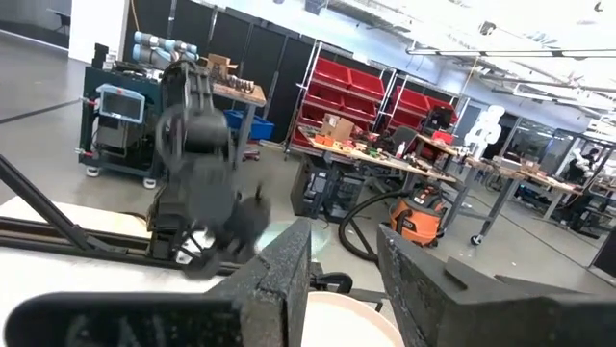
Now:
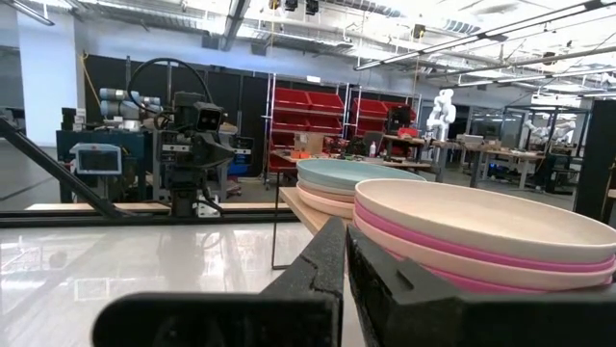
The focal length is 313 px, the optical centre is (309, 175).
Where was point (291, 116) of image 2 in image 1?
[327, 91]
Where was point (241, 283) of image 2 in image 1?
out of view
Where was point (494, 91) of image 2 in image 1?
[550, 106]
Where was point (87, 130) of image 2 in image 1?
[116, 71]
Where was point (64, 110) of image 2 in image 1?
[97, 46]
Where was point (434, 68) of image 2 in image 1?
[492, 70]
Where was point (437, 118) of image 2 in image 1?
[478, 134]
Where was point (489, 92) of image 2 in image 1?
[544, 106]
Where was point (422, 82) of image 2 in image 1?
[475, 79]
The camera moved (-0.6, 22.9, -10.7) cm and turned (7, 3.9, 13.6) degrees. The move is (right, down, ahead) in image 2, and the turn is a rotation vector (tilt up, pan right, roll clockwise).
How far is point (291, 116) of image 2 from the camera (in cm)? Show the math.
In image 1: (327, 91)
Lens distortion: small
Without the rotation = (327, 91) rotated by (-7, -3.9, -13.6) degrees = (290, 131)
Disparity in y = 131 − 116 = 15 px
Pixels from centre = 131 − 175 = -44 px
Depth = (focal length × move down − pixels from centre × move ahead) ÷ disparity = (313 × 22.9 − (-44) × (-10.7)) ÷ 15 = (7167.7 − 470.8) ÷ 15 = 6696.9 ÷ 15 = 446.5 cm
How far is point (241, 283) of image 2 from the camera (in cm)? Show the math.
In image 1: out of view, so can't triangulate
Estimated depth ≈ 49.1 cm
